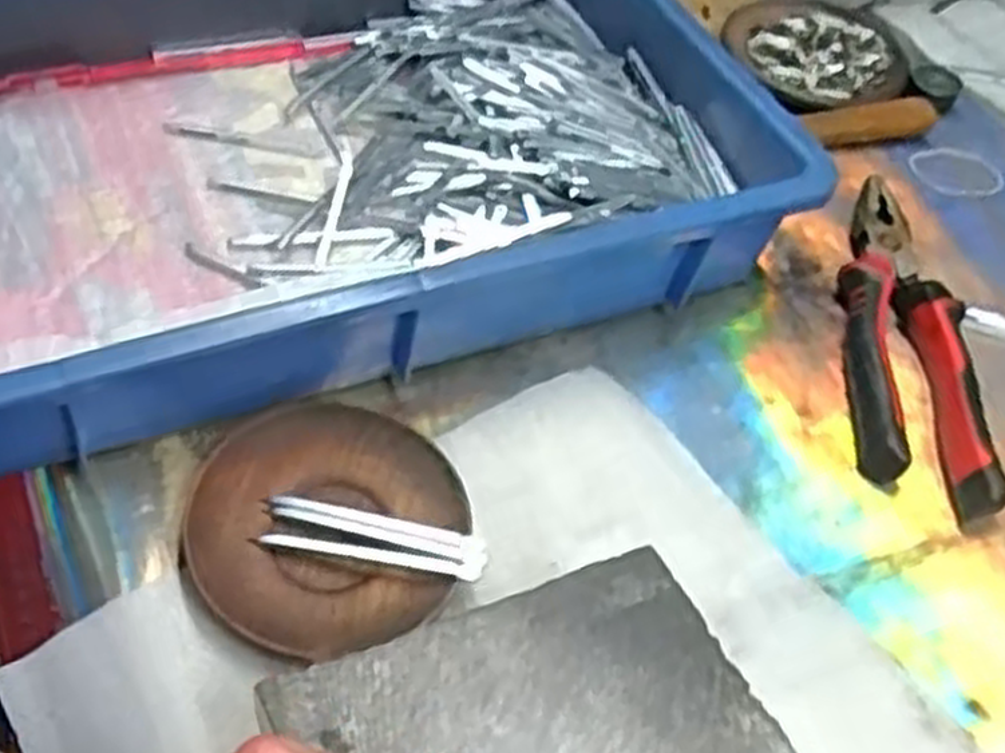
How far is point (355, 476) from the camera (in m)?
0.435
